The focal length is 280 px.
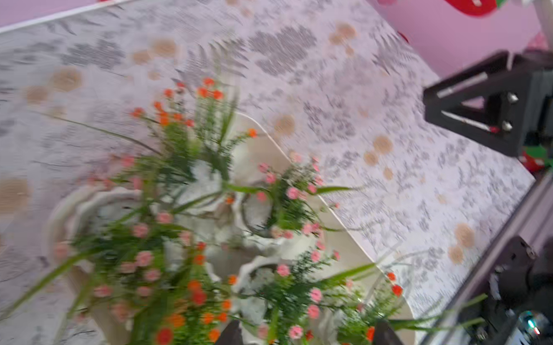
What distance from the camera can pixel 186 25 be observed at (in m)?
0.526

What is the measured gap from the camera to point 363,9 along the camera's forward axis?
0.625m

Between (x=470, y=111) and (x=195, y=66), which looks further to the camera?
(x=195, y=66)

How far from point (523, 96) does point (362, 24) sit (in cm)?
50.1

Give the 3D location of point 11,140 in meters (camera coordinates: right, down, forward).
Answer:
(-0.337, -0.040, 0.408)

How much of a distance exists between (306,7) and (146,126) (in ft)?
1.315

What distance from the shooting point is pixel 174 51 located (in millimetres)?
500

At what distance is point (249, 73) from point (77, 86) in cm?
25.2

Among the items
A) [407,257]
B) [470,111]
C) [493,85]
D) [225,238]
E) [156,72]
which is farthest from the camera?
[156,72]

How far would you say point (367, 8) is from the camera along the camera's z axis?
632 mm

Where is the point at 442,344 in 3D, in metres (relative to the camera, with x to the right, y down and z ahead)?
(0.237, 0.229, 0.370)

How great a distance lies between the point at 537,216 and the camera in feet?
1.550

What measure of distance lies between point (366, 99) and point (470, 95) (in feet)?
1.052

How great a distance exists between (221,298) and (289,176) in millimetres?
118

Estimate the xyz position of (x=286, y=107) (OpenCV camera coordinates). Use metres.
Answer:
(0.021, -0.105, 0.487)

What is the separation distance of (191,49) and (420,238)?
487 mm

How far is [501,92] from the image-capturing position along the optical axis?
0.192 m

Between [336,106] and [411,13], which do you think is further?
[411,13]

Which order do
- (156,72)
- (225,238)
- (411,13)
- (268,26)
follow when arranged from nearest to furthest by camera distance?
(225,238) → (156,72) → (268,26) → (411,13)

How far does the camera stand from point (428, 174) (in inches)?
18.70

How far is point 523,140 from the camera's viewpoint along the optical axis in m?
0.186

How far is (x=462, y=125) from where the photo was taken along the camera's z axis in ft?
0.711

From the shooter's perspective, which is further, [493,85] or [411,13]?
[411,13]
